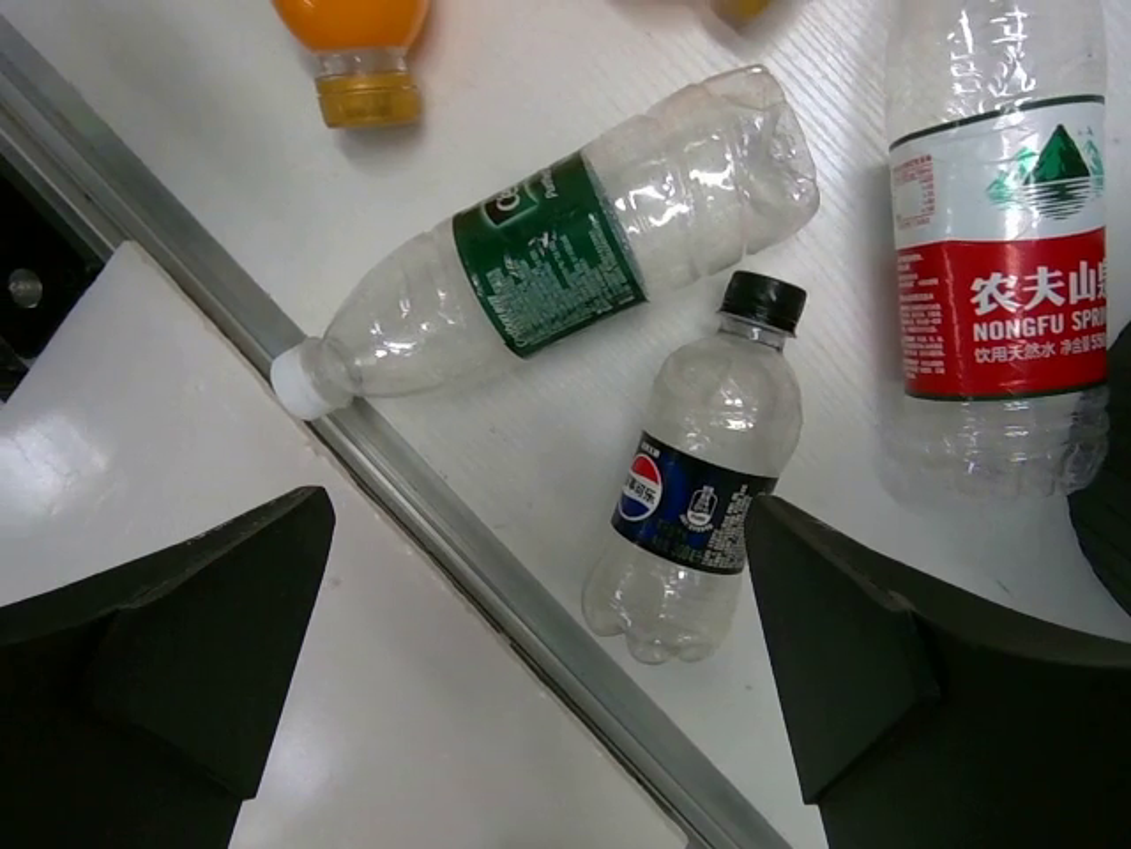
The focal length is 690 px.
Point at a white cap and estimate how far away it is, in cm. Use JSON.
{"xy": [308, 381], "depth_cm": 28.3}
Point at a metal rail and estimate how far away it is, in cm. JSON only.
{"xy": [460, 531], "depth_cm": 34.1}
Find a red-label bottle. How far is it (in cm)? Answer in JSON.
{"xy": [999, 266], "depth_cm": 21.8}
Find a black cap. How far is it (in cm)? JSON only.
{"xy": [766, 301], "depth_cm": 25.4}
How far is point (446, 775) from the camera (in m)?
0.358
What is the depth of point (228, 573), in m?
0.103
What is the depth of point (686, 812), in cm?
34.5
